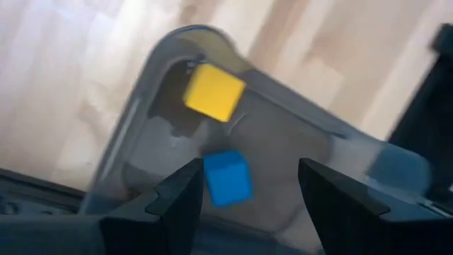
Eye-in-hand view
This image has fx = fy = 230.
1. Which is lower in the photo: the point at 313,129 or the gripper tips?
The gripper tips
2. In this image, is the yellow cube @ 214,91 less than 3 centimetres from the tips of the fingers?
No
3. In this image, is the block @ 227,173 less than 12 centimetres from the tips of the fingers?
Yes
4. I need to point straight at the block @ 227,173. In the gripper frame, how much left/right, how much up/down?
1.1 centimetres left and 3.3 centimetres down
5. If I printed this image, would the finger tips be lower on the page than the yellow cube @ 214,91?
Yes
